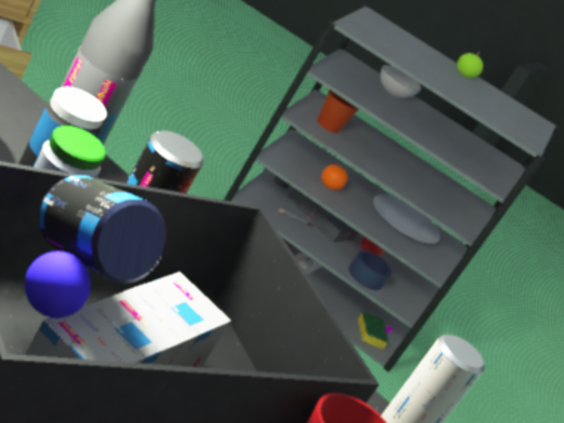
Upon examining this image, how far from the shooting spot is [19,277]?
3.563 feet

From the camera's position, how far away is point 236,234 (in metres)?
1.209

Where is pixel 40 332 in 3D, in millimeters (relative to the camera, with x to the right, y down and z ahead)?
(-207, 104, 942)

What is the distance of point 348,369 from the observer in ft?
3.486

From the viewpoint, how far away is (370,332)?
2851mm

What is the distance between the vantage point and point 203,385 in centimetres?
92.3

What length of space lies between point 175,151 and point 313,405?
0.339 meters

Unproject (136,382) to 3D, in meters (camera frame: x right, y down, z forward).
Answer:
(-0.116, 0.136, 0.883)

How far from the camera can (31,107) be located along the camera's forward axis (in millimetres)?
1385

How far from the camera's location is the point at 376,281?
2.794 m

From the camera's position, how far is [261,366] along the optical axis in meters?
1.163

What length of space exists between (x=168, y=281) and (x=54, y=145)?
0.174 meters

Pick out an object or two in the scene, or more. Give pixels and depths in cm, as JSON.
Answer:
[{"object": "ball", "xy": [56, 284], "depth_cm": 91.5}, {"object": "can", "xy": [432, 394], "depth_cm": 113.7}]
